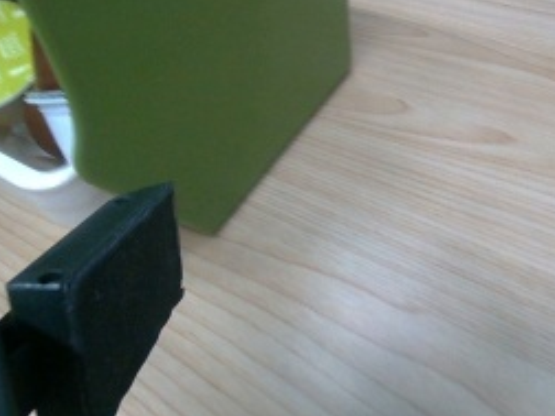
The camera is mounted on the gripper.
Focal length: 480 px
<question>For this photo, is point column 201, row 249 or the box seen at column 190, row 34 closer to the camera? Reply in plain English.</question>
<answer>The box seen at column 190, row 34 sits closer.</answer>
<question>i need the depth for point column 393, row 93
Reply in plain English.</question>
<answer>It's about 22.8 cm away.</answer>
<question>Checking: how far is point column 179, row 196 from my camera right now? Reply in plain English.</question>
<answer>Close to 16.3 cm.</answer>
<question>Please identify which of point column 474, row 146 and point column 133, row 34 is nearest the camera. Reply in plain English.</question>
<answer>It looks like point column 133, row 34 is nearer.</answer>
